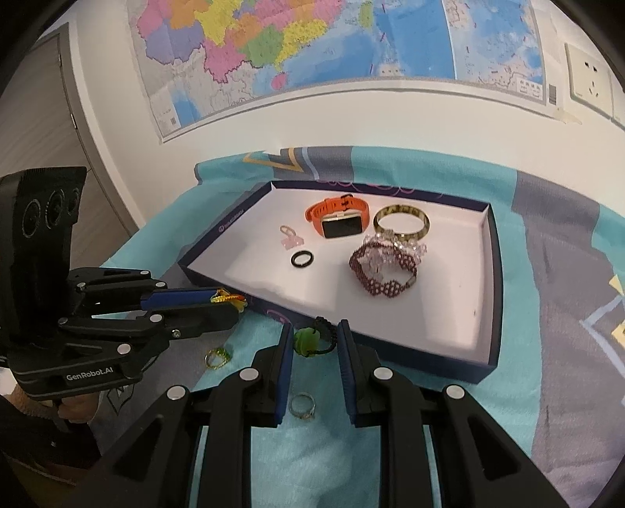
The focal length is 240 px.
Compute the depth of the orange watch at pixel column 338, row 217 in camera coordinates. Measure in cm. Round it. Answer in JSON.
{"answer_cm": 24}

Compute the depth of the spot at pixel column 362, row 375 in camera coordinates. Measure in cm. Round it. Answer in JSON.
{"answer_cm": 8}

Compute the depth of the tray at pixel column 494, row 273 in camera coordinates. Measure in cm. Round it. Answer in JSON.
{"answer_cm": 15}

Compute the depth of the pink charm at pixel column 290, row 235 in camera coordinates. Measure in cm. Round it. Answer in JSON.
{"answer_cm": 27}

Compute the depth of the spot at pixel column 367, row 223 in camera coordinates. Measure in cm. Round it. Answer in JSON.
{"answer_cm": 25}

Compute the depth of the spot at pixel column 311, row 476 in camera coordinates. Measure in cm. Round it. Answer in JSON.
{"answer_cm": 11}

